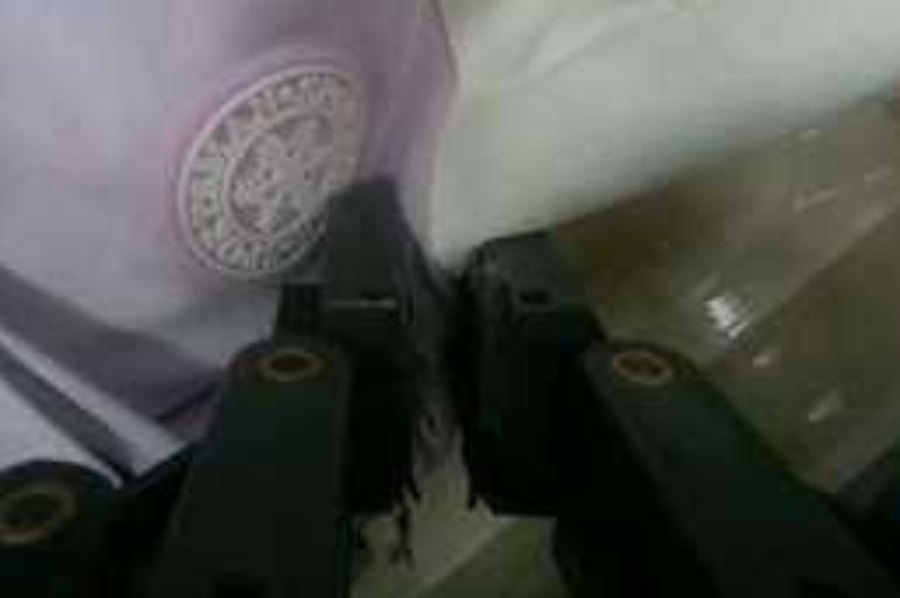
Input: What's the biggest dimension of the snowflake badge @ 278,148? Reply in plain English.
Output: Tip to tip, the snowflake badge @ 278,148 measures about 2.8 cm.
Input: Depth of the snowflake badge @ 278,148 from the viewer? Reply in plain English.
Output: Looking through the camera, the snowflake badge @ 278,148 is about 8.8 cm away.
